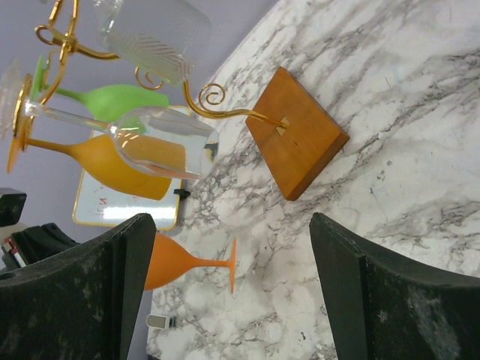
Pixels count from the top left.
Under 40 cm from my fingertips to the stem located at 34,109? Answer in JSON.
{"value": true}
